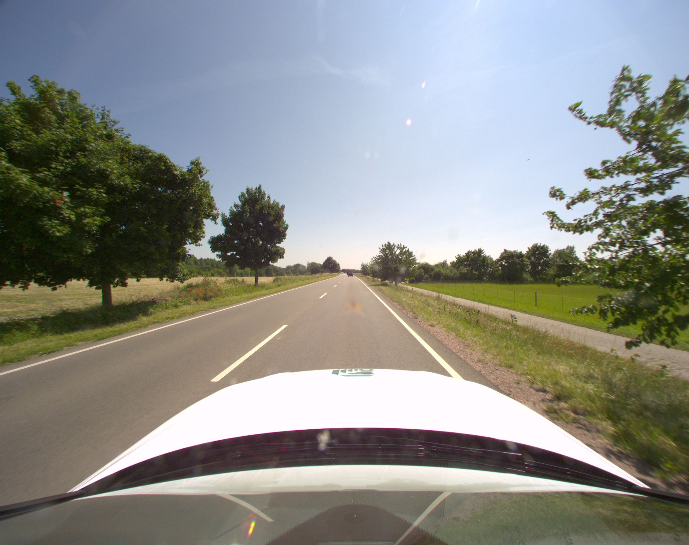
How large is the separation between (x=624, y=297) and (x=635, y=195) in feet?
4.75

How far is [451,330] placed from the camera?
22.6 ft

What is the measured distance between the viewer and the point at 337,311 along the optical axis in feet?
32.8

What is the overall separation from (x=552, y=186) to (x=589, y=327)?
12.9 meters

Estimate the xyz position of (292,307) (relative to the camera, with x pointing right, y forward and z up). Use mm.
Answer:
(-2512, 11361, -1597)

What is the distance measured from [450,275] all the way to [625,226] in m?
53.3

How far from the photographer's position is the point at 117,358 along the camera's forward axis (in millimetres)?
4853

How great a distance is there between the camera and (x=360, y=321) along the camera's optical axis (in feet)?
26.0

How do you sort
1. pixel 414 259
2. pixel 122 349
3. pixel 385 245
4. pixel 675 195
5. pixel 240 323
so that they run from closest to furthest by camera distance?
pixel 675 195, pixel 122 349, pixel 240 323, pixel 414 259, pixel 385 245

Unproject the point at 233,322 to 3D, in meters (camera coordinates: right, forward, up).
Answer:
(-3.67, 8.15, -1.61)

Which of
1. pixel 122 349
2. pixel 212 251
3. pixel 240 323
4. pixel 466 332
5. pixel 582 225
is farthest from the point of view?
pixel 212 251

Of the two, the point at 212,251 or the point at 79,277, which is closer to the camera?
the point at 79,277

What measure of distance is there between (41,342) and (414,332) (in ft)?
28.7

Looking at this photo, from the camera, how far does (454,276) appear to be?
53866 millimetres

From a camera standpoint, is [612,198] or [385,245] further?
[385,245]

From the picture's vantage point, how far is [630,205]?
3.87 meters

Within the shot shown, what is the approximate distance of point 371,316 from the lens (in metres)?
8.87

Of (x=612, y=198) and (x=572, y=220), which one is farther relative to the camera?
(x=572, y=220)

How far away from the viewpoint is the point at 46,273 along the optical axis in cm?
761

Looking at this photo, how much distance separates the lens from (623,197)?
3.19 metres

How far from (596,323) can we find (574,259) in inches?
445

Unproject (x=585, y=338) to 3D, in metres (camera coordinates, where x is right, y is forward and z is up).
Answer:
(7.98, 8.71, -2.24)

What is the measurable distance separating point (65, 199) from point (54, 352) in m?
3.85
